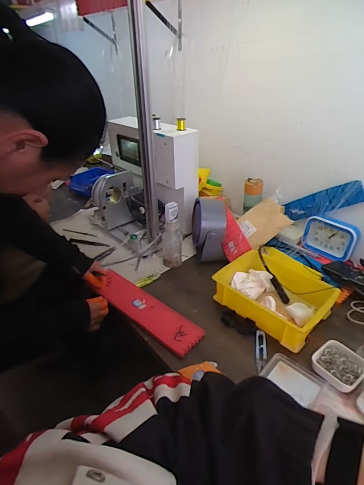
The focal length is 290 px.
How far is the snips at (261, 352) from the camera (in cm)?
60.8
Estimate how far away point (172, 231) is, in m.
0.804
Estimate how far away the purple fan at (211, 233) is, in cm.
87.9
